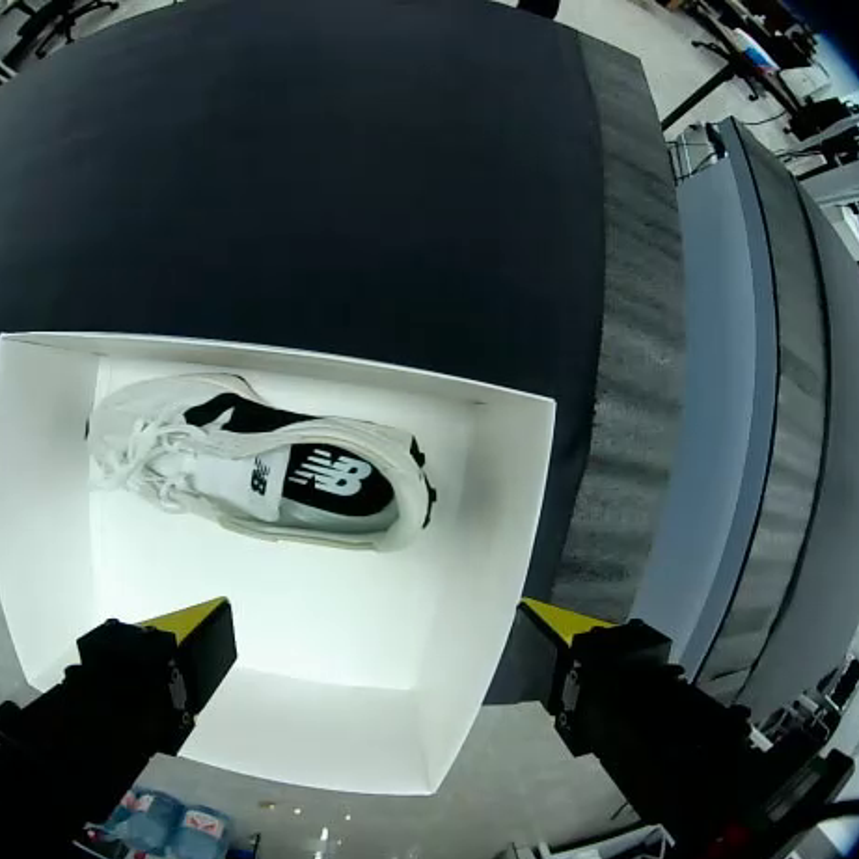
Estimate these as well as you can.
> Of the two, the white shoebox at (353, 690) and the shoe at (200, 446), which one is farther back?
white shoebox
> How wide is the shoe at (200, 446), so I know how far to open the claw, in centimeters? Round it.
9
